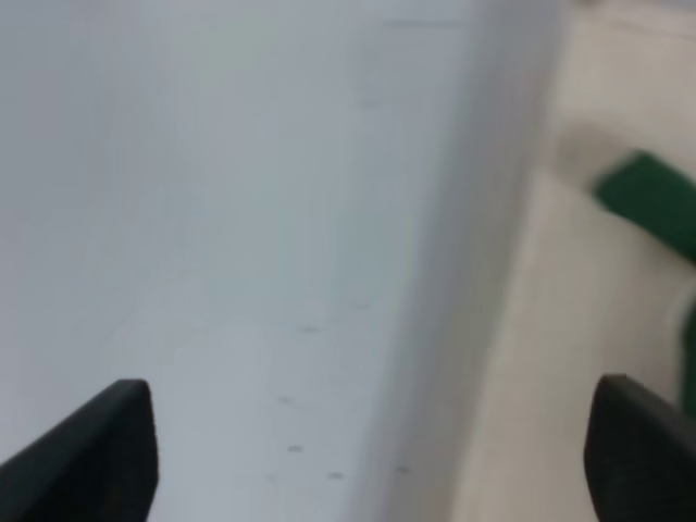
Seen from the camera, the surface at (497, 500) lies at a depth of 32.4 centimetres.
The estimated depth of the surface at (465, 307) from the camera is 31.7 centimetres.
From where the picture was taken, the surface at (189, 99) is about 31.2 centimetres away.
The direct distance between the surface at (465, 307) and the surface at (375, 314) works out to 4.4 centimetres.
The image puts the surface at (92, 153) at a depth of 31.6 centimetres.
